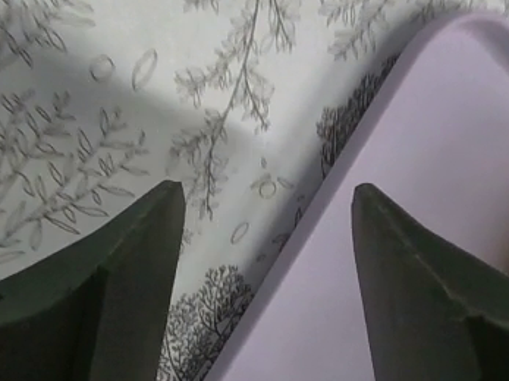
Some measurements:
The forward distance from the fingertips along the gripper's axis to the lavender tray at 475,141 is 6 centimetres.
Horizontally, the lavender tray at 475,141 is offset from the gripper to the right.
